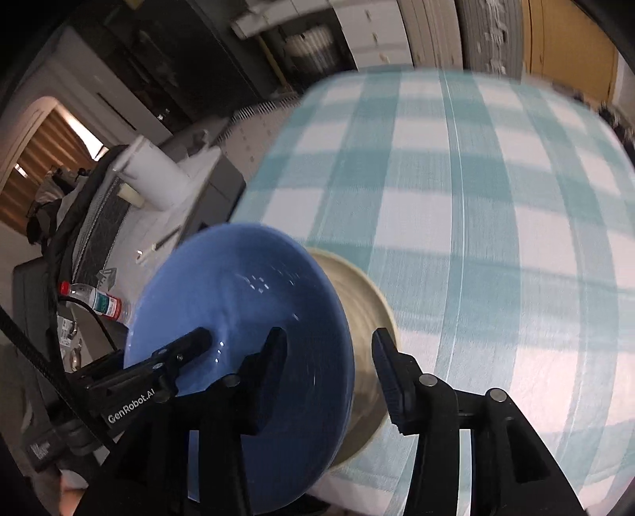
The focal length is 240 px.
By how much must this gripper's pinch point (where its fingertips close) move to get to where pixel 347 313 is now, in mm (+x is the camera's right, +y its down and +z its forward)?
(15, -4, 77)

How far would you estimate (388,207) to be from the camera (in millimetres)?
244

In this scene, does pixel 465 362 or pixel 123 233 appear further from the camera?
pixel 123 233

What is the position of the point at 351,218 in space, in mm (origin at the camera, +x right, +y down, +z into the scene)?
(25, -60, 254)

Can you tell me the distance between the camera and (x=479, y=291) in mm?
184

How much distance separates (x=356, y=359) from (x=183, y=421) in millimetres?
151

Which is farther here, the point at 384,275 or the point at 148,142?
the point at 148,142

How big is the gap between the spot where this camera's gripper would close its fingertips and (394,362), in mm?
47

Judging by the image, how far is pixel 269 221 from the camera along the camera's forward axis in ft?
0.961

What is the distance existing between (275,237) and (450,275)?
0.516ft

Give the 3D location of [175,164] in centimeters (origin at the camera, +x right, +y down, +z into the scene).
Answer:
(-45.2, -32.6, 56.2)

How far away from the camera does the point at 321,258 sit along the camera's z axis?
21.3 centimetres

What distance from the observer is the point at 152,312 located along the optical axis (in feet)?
0.482

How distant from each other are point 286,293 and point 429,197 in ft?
0.600

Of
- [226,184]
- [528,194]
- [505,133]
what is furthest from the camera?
[226,184]

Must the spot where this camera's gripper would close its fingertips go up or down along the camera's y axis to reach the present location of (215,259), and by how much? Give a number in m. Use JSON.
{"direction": "up", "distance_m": 0.047}

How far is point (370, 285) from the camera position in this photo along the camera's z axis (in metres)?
0.184

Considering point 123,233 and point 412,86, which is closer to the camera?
point 412,86

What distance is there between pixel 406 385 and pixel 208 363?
0.151 m

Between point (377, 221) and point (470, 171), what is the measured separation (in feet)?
0.430

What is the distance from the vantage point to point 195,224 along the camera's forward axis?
1.862 ft

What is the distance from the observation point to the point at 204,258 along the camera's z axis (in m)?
0.152

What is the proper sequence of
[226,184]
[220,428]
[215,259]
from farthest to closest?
[226,184]
[215,259]
[220,428]

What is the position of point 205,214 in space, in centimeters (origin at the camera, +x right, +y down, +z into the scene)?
(-33.9, -16.8, 59.7)

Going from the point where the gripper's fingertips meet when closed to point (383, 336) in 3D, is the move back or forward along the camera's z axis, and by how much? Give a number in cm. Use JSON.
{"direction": "back", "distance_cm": 2.1}

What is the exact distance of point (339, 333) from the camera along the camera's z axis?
91mm

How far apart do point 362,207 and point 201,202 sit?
51.4 cm
